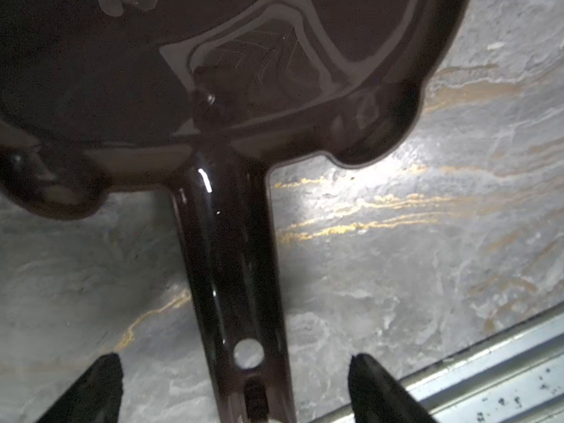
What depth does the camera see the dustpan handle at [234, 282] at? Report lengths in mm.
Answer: 117 mm
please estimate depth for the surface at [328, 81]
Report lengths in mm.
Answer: 104 mm
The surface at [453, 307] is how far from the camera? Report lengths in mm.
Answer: 141 mm
